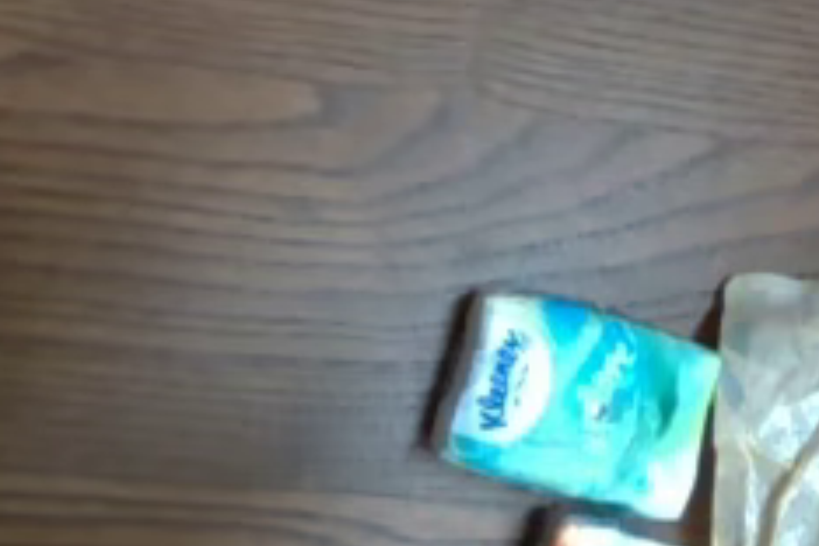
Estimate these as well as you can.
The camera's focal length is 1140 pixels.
- Is the width of the teal packet at (579, 397) under 1.1 inches?
A) No
B) Yes
- A)
- Right or left? Which way must the teal packet at (579, 397) be moved for it to appear horizontally centred in the photo?
A) left
B) right
- A)
